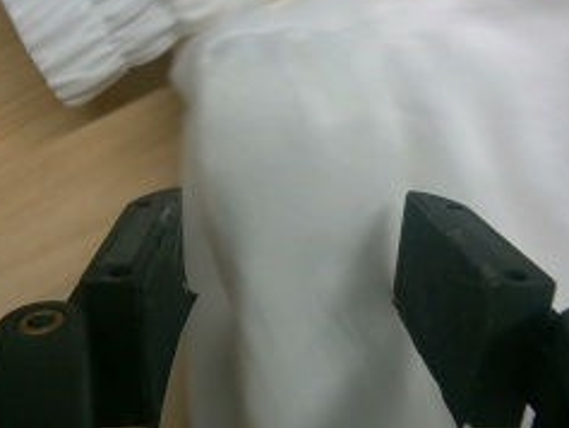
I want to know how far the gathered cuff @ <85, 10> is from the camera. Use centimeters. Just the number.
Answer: 16
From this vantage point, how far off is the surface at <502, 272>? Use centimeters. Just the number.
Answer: 8
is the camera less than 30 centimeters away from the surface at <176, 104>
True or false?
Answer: True
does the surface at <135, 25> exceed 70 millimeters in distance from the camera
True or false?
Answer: True
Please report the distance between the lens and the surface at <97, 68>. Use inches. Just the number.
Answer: 6
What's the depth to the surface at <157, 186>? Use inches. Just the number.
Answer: 6
